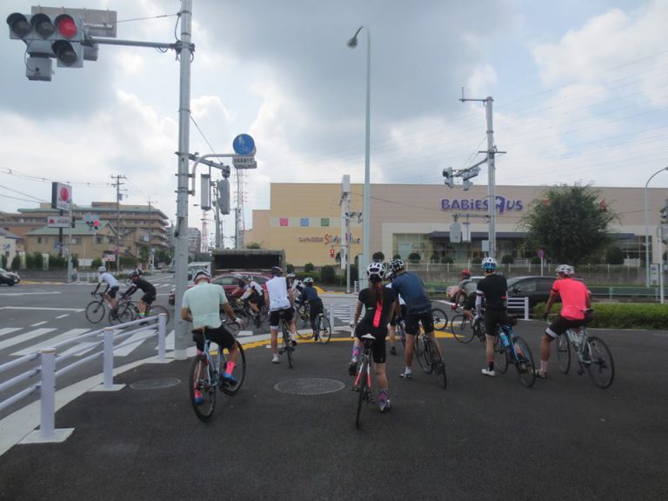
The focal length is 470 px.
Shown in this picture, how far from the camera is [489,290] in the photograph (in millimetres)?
7340

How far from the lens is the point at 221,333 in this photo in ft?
19.6

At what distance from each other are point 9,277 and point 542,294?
4010cm

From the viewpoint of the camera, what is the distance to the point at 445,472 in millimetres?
4023

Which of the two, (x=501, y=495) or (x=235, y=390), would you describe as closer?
(x=501, y=495)

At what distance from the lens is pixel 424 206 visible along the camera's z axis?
60.6m

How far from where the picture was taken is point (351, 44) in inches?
623

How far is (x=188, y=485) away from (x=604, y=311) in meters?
14.8

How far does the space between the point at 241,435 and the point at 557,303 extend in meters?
14.9

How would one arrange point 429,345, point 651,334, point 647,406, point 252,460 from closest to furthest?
1. point 252,460
2. point 647,406
3. point 429,345
4. point 651,334

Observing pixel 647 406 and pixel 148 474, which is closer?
pixel 148 474

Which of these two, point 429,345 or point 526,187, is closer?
point 429,345

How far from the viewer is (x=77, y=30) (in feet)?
22.7

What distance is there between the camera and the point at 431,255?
196 feet

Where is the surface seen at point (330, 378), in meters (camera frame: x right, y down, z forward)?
(-0.06, 2.06, 7.55)

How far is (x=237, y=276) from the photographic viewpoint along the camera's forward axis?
57.4 feet

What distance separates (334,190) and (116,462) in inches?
2384

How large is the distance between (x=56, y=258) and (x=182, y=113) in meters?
58.2

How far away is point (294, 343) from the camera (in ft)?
28.6

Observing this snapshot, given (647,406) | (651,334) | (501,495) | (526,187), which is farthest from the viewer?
(526,187)

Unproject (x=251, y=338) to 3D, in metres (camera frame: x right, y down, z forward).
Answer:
(-2.20, 2.36, 12.58)

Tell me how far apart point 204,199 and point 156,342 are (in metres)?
4.41

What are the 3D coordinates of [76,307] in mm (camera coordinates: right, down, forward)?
(-10967, 2431, 20078)
